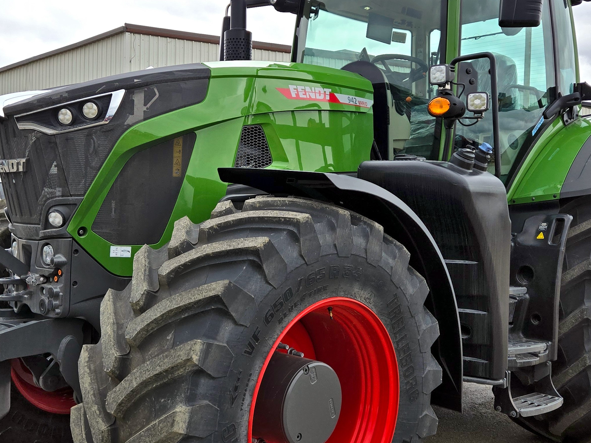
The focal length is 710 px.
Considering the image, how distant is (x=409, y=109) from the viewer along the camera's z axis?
11.4ft

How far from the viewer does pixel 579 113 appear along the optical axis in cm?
429

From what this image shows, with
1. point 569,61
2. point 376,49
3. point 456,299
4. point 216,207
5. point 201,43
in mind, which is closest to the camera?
point 216,207

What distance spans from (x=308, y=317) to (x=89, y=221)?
0.89 meters

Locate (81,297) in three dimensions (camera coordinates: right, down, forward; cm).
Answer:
(-76, 27, 250)

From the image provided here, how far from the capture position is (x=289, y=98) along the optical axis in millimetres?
2947

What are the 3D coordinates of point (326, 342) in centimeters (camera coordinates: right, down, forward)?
(12, 46, 270)

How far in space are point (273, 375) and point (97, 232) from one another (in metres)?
0.83

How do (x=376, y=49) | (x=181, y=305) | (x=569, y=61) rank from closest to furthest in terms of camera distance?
(x=181, y=305)
(x=376, y=49)
(x=569, y=61)

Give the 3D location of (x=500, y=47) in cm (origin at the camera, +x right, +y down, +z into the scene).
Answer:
(103, -87, 363)

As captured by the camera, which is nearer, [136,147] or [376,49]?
[136,147]

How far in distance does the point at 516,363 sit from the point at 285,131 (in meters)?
1.45

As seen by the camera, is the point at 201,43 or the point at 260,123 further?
the point at 201,43

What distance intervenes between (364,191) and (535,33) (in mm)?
2017

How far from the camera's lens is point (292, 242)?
86.5 inches

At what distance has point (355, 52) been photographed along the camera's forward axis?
3636 mm

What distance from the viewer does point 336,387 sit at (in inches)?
93.5

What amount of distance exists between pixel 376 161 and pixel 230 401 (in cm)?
148

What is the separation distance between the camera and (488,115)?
356 cm

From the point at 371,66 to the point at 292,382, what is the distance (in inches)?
73.1

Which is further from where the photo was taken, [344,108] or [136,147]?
[344,108]

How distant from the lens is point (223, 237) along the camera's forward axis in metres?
2.19

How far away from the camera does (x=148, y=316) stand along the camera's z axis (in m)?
1.99
